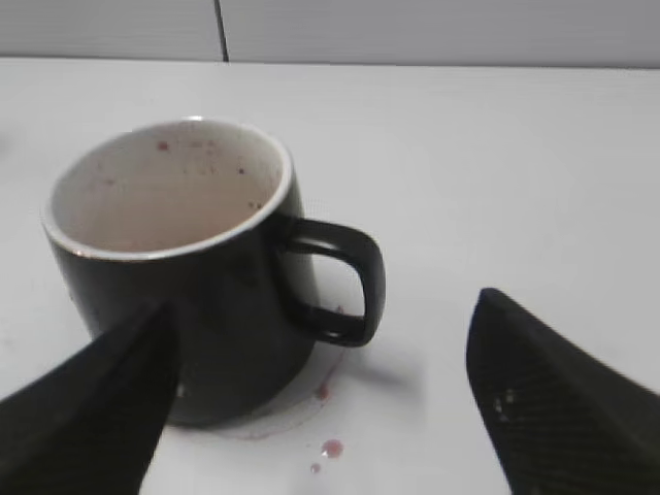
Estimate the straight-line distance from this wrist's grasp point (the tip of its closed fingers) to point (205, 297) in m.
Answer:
0.05

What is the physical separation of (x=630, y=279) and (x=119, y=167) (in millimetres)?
234

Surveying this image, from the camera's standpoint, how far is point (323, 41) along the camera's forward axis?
0.42 m

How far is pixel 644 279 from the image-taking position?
9.62 inches

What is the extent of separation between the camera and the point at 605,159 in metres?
0.32

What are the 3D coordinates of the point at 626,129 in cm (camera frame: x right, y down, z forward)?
(19.8, -6.7, 34.4)

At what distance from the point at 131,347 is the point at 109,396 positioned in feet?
0.03

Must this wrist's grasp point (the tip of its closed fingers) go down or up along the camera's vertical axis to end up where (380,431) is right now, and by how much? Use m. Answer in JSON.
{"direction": "down", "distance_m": 0.051}

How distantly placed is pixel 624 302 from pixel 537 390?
0.573ft

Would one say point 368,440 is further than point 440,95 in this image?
No

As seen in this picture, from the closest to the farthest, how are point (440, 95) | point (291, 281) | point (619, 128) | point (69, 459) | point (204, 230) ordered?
1. point (69, 459)
2. point (291, 281)
3. point (204, 230)
4. point (619, 128)
5. point (440, 95)

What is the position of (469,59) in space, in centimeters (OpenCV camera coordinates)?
(11.2, -13.8, 41.6)

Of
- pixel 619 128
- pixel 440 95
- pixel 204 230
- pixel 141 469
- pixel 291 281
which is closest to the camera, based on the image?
pixel 141 469

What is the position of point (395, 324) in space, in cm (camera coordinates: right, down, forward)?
(2.8, 4.3, 22.7)

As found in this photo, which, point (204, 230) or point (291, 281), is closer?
point (291, 281)

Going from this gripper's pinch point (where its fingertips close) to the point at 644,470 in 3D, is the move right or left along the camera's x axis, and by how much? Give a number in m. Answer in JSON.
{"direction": "right", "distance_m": 0.039}

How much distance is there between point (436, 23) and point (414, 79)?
0.04 m

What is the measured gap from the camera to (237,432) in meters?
0.19

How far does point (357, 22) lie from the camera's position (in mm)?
404

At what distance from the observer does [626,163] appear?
315mm

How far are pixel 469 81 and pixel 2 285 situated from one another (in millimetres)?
341

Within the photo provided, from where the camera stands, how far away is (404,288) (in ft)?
0.80

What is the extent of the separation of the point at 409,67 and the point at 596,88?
0.469 feet

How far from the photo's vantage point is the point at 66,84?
411 mm

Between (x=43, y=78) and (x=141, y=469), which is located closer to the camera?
(x=141, y=469)

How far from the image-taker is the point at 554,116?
0.36m

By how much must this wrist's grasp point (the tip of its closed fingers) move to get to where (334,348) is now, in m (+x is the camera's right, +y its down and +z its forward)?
(0.002, 0.026, 0.097)
